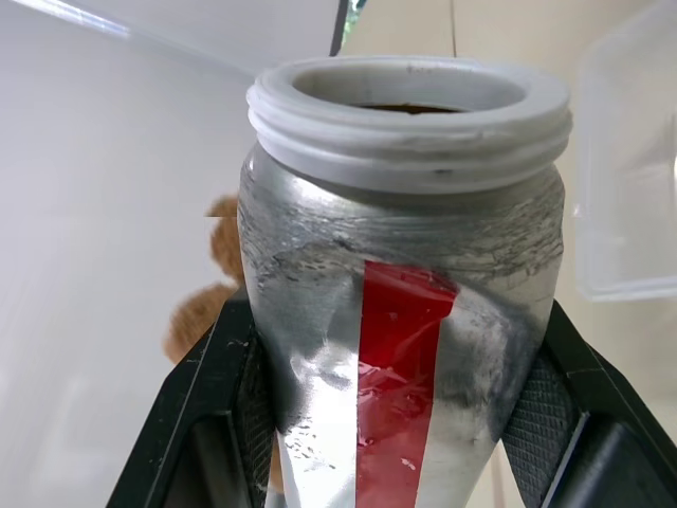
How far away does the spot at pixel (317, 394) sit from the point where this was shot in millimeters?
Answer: 66mm.
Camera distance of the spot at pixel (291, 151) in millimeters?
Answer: 55mm.
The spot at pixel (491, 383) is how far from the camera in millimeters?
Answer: 64mm.
